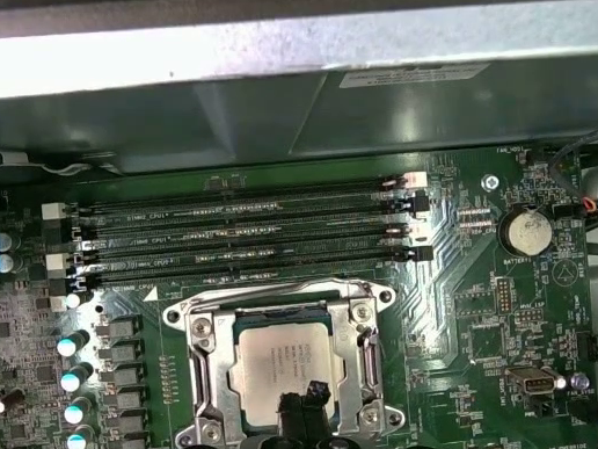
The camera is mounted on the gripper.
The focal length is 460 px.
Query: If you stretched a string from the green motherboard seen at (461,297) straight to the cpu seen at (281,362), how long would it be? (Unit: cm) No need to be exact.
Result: 9cm
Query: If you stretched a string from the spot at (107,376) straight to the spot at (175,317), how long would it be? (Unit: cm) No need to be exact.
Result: 4cm
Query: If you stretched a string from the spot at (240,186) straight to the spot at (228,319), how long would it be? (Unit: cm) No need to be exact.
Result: 6cm
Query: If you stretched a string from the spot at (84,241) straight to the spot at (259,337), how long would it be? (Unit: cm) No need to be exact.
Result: 8cm
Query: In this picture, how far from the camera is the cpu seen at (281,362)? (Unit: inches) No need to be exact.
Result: 8in
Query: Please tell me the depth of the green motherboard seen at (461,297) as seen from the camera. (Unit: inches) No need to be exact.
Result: 8in
